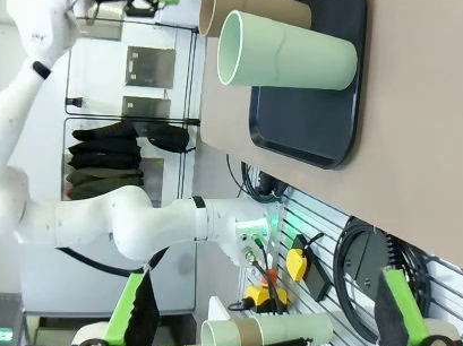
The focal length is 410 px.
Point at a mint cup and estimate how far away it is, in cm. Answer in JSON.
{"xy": [265, 52], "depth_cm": 43.5}
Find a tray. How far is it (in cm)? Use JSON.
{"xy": [307, 126], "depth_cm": 61.0}
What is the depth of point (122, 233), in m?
0.923
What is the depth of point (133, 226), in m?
0.920
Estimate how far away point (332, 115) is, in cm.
54.5
